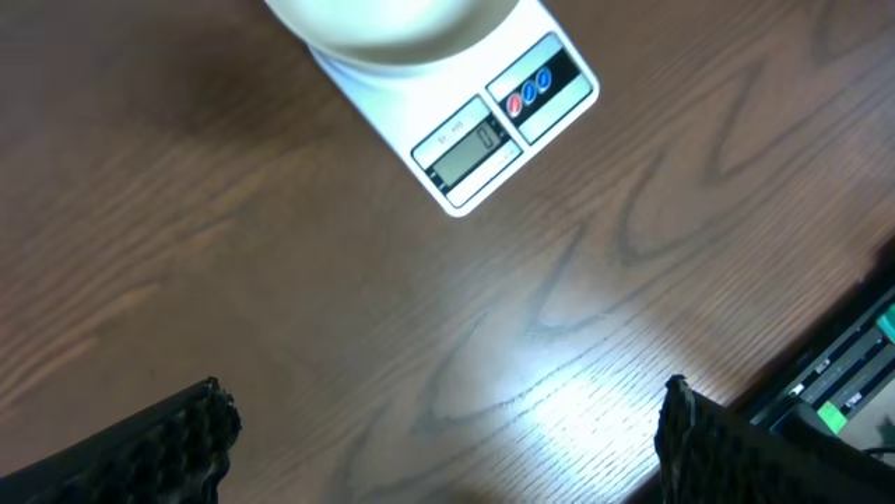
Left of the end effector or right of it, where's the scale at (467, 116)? right
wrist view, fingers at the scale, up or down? up
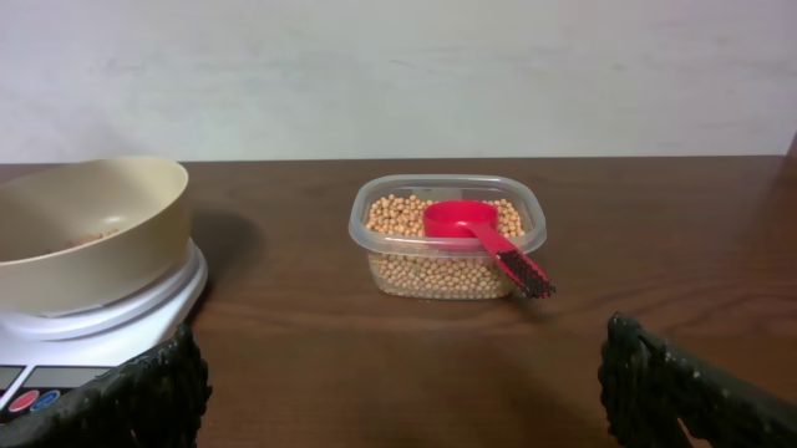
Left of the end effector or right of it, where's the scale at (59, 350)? left
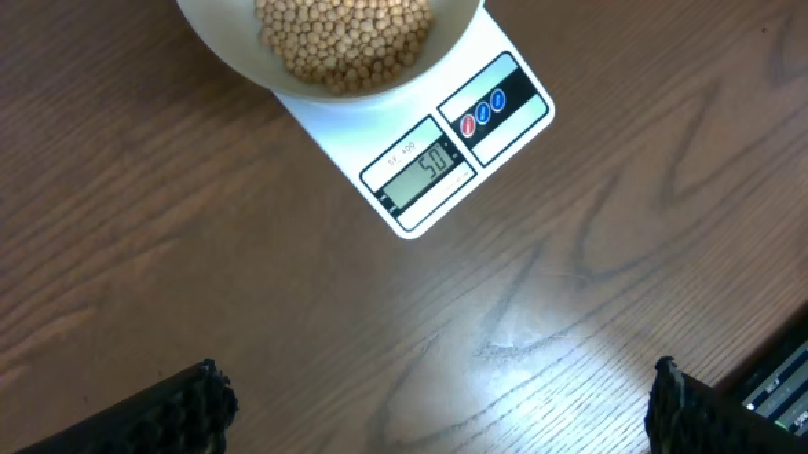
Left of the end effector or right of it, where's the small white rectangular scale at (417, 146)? left
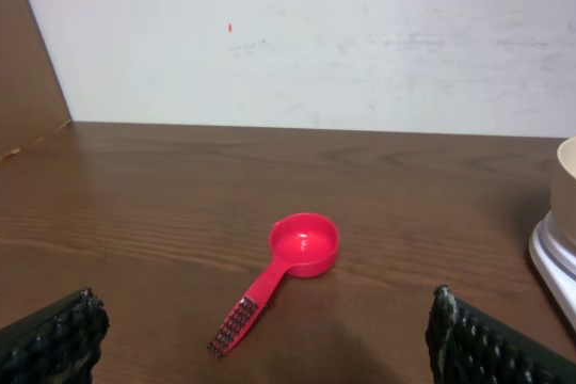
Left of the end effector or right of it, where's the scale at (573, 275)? right
